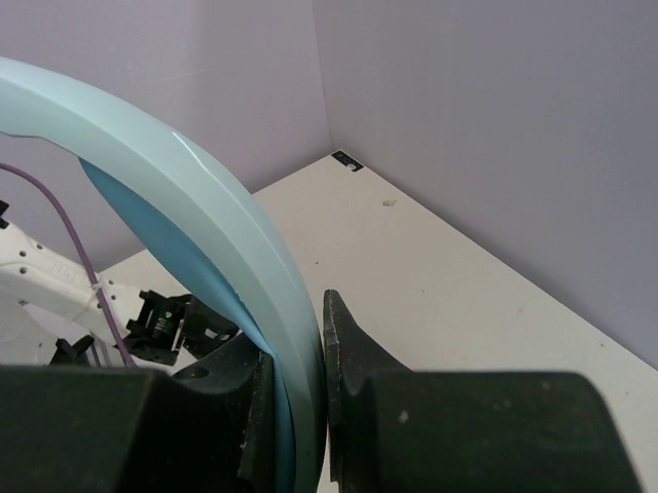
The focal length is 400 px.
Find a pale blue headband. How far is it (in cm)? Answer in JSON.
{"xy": [207, 205], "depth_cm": 8.2}
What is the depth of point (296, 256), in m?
0.883
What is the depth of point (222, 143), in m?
0.958
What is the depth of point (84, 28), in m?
0.683
